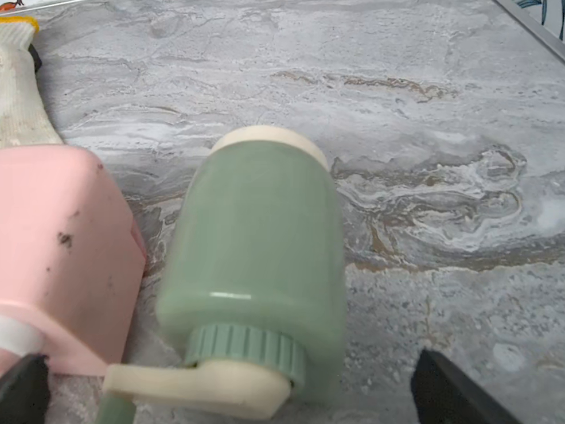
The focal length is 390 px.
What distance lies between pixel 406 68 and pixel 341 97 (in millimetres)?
56

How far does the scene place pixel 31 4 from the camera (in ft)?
1.420

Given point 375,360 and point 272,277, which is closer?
point 272,277

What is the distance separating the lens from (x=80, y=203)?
13.2cm

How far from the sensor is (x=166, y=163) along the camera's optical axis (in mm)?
237

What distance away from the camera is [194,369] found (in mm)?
115

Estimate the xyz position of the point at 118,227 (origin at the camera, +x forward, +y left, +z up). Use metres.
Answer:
(0.160, 0.071, -0.006)

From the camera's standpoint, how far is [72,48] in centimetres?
31.6

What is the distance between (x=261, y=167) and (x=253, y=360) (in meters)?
0.054

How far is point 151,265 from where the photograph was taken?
7.92 inches

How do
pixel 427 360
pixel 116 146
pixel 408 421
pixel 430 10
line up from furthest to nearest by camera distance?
pixel 430 10, pixel 116 146, pixel 408 421, pixel 427 360

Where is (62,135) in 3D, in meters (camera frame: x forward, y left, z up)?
(0.253, 0.157, 0.051)

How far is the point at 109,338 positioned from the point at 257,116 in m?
0.157

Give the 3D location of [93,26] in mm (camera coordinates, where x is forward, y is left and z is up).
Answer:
(337, 184, 168)

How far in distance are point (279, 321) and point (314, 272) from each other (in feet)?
0.053

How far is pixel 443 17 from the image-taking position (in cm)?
31.6

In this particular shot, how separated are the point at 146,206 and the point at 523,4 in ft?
1.208

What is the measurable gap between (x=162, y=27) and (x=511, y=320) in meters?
0.322

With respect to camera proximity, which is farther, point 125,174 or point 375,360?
point 125,174

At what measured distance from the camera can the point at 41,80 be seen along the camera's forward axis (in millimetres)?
291

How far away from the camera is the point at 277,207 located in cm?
12.1

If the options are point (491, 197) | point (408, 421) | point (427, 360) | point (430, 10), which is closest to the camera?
point (427, 360)

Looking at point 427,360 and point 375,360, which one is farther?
point 375,360
